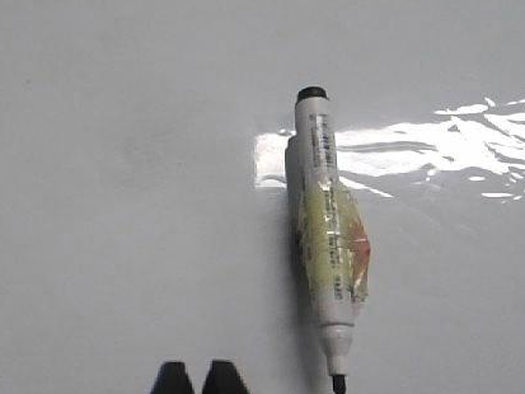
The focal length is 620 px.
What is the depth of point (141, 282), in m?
0.272
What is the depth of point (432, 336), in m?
0.258
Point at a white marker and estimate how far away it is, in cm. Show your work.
Position in the image: (336, 248)
Edge pixels: (300, 92), (353, 331)
Apparent span = sqrt((353 - 300)^2 + (331 - 92)^2) = 245 px
True span: about 10.5 cm
Distance from the camera = focal length * true span / apparent span = 620 * 10.5 / 245 = 26.6 cm
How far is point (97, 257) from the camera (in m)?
0.276
